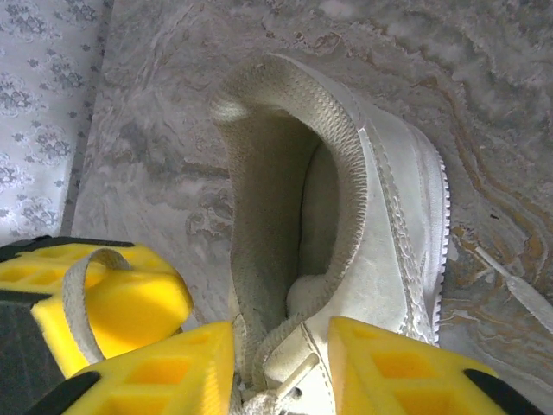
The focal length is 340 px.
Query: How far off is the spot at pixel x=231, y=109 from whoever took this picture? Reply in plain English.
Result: The spot at pixel x=231, y=109 sits 12.3 centimetres from the camera.
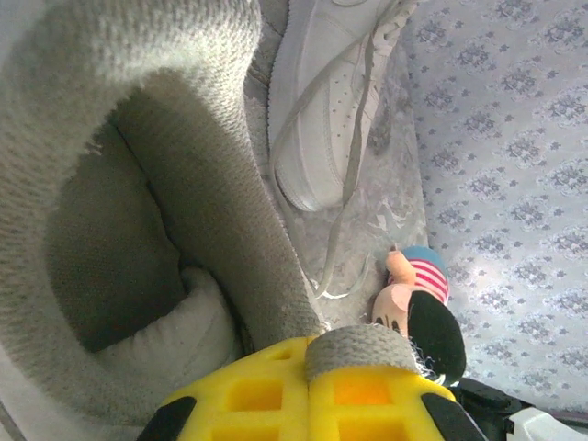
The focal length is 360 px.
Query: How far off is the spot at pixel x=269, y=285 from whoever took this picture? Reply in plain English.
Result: The spot at pixel x=269, y=285 sits 10.3 centimetres from the camera.
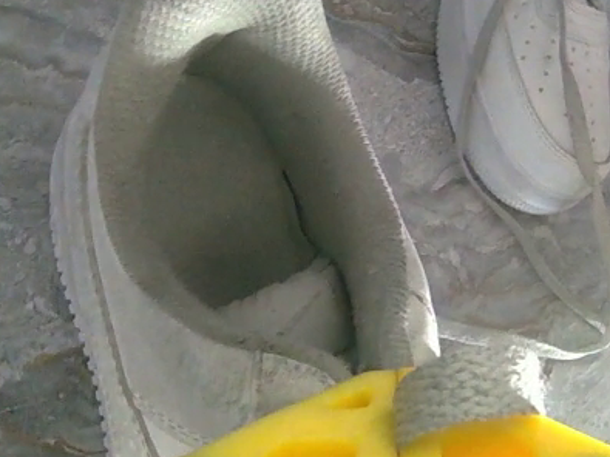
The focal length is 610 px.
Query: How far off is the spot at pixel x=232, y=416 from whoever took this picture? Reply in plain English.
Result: The spot at pixel x=232, y=416 sits 13.2 centimetres from the camera.
